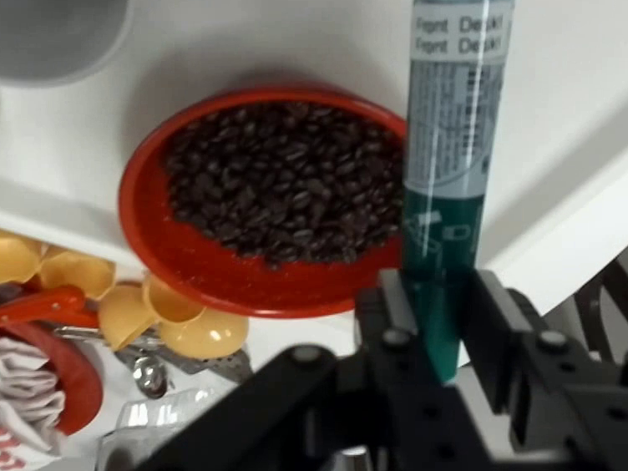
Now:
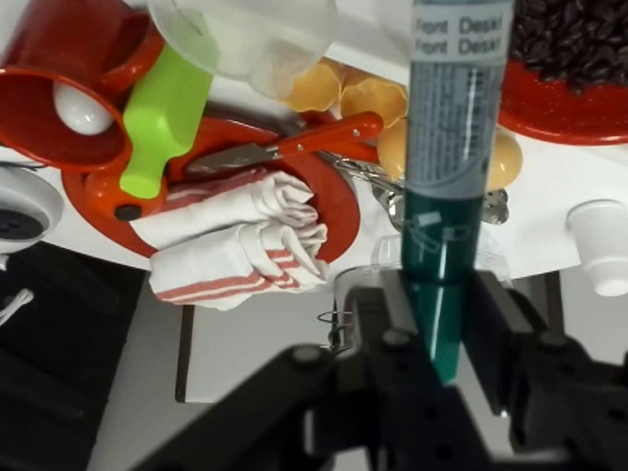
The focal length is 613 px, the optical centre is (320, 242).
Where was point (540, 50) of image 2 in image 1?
[230, 230]
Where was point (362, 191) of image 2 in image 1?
[104, 355]
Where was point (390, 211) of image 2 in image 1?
[135, 375]
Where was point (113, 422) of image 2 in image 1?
out of view
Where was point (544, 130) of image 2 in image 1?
[242, 305]
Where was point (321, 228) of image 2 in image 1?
[58, 396]
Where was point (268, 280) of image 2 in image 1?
out of view
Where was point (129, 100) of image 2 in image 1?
out of view
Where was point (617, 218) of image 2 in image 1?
hidden
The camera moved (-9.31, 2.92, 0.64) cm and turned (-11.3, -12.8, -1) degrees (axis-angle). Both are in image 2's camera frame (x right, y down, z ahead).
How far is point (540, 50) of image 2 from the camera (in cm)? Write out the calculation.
Same point in image 1: (230, 230)
Lens distortion: small
Without the rotation = (230, 230) rotated by (11.3, 12.8, 1) degrees = (369, 107)
Shift in x = 369 - 540 = -171 px
Pixels from centre = 369 - 320 = 49 px
Depth = (focal length * move right - pixels from centre * move ahead) / shift = (613 * (-9.31) - 49 * 0.64) / (-171) = (-5707.03 - 31.36) / (-171) = -5738.39 / (-171) = 33.6 cm
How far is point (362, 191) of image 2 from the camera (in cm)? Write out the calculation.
Same point in image 1: (104, 355)
Lens distortion: small
Without the rotation = (104, 355) rotated by (11.3, 12.8, 1) degrees = (251, 227)
Shift in x = 251 - 362 = -111 px
Pixels from centre = 251 - 320 = -69 px
Depth = (focal length * move right - pixels from centre * move ahead) / shift = (613 * (-9.31) - (-69) * 0.64) / (-111) = (-5707.03 - (-44.16)) / (-111) = -5662.87 / (-111) = 51.0 cm
